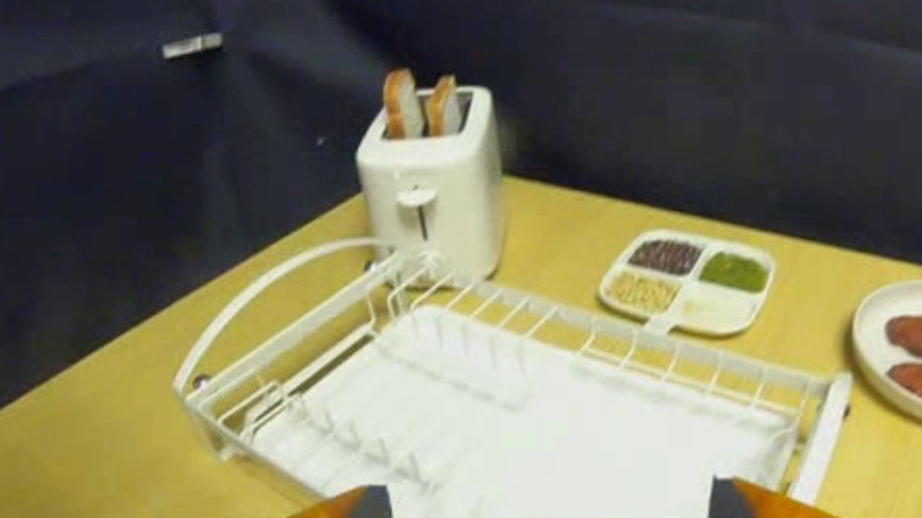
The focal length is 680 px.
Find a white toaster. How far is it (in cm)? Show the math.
Location: (427, 177)
Edges: (362, 196), (500, 180)
Span in the image = sqrt((500 - 362)**2 + (196 - 180)**2) = 139 px
True span ~ 12.7 cm
Depth = focal length * true span / span in the image = 680 * 12.7 / 139 = 62.1 cm
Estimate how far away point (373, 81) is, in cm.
97.2
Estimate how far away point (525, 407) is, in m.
0.49
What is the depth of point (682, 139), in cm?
80.8
